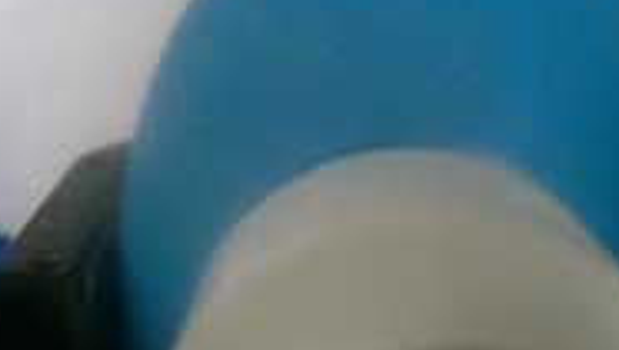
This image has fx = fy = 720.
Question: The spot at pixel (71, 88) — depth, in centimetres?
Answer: roughly 31.6 cm

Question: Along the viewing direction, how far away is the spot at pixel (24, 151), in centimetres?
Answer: roughly 32.7 cm

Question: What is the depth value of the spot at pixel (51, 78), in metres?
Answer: roughly 0.315 m

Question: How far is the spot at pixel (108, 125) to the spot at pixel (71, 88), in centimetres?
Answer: roughly 2.3 cm

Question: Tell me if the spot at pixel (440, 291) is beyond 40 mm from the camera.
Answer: yes

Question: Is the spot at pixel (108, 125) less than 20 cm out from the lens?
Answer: no

